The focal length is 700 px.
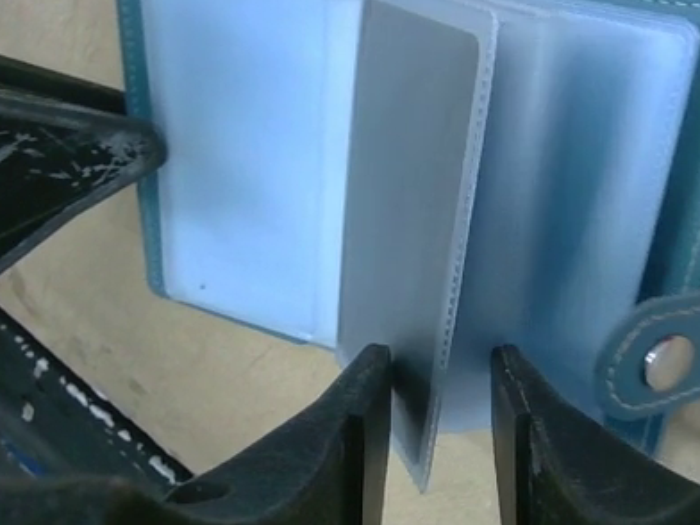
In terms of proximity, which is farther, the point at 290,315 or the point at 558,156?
the point at 290,315

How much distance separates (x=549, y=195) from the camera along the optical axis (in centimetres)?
12.6

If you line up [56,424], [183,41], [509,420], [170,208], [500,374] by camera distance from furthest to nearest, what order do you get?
[56,424] > [170,208] > [183,41] > [500,374] > [509,420]

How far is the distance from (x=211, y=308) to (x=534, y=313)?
0.11m

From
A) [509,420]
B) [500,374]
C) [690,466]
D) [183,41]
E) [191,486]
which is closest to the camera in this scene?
[191,486]

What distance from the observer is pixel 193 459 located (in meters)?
0.27

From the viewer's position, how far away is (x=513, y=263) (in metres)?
0.13

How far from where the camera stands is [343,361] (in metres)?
0.17

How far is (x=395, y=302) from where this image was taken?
0.467 ft

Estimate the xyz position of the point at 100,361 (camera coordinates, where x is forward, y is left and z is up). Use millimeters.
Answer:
(285, 95, -39)

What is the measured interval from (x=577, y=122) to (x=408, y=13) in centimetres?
3.7

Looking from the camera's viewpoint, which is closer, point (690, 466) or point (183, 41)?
point (690, 466)

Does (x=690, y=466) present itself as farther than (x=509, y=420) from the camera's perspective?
Yes

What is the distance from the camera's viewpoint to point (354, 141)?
15.7 centimetres

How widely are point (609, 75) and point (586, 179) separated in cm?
1.9

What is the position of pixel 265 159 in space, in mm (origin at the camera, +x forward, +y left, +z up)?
(179, 20, 25)

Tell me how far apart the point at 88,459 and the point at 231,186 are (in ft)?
0.58

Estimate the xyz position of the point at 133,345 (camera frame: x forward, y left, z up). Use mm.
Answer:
(268, 79, -31)

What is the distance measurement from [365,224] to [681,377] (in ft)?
0.24

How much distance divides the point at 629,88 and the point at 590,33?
11 mm

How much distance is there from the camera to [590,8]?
121 millimetres

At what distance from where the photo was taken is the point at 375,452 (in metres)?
0.11

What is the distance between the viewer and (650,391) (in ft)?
0.37
